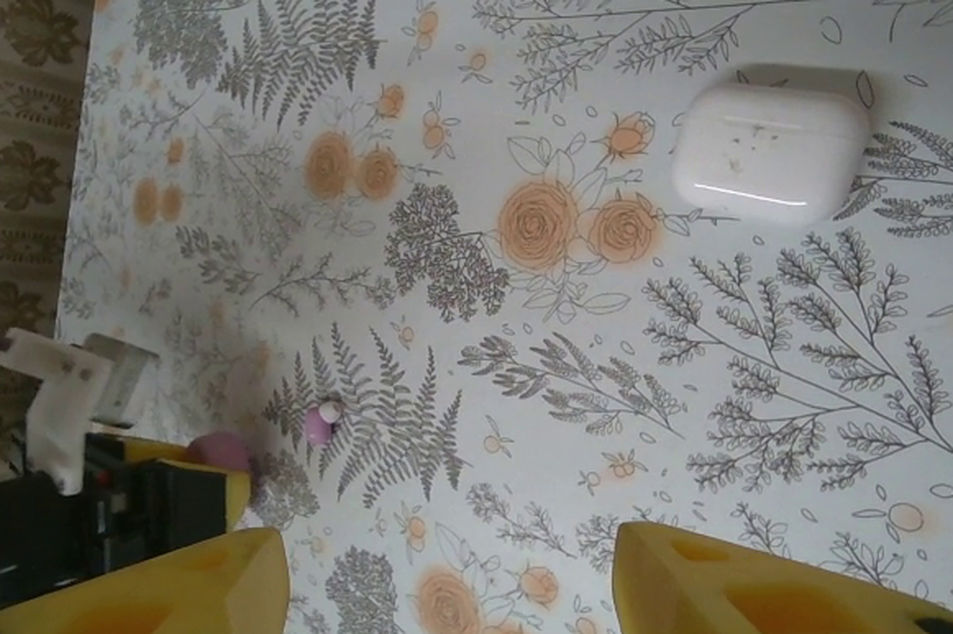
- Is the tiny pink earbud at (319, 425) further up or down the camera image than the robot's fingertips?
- up
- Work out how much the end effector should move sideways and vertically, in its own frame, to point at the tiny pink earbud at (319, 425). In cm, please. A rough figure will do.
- left 7 cm, down 14 cm
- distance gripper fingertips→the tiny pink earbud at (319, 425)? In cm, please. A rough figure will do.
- 28 cm
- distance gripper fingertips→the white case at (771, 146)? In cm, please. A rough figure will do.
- 18 cm
